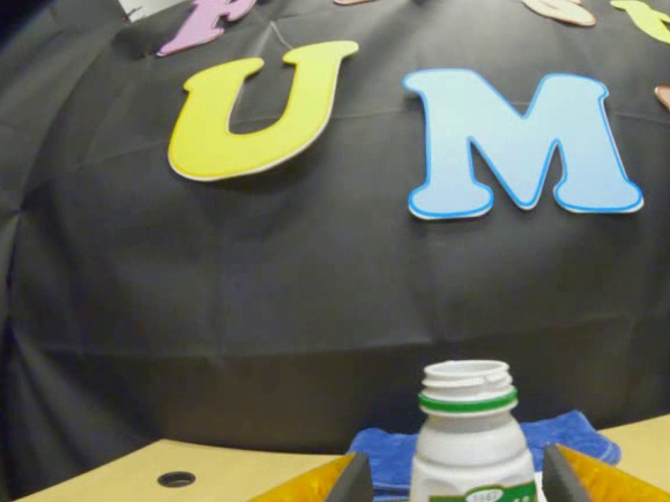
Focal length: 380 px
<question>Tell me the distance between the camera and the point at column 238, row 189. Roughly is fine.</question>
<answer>57 centimeters</answer>
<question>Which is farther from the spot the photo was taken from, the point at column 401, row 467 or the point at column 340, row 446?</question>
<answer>the point at column 340, row 446</answer>
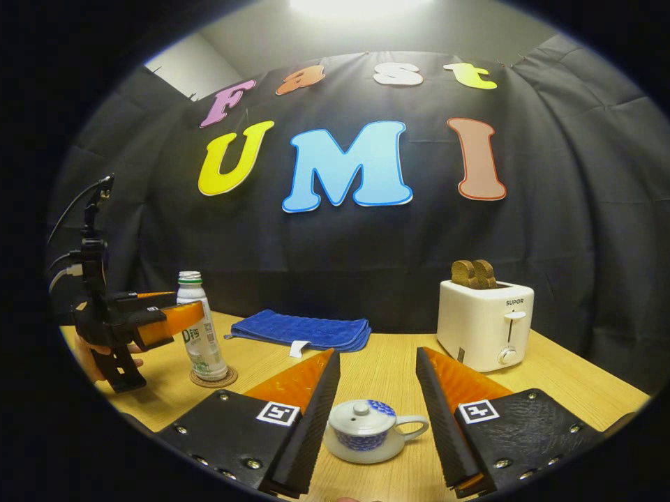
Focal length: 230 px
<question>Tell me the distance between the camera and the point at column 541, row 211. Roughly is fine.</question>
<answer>41 centimeters</answer>
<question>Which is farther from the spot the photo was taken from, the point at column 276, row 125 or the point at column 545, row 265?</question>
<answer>the point at column 276, row 125</answer>
